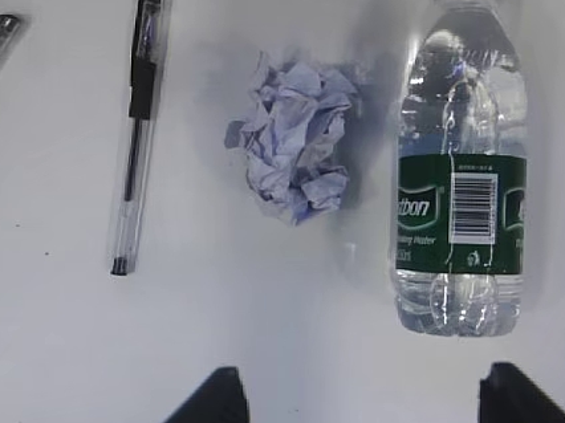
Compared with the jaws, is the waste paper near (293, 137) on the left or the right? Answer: Left for the waste paper near (293, 137).
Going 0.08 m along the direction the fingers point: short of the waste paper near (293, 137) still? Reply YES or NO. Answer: YES
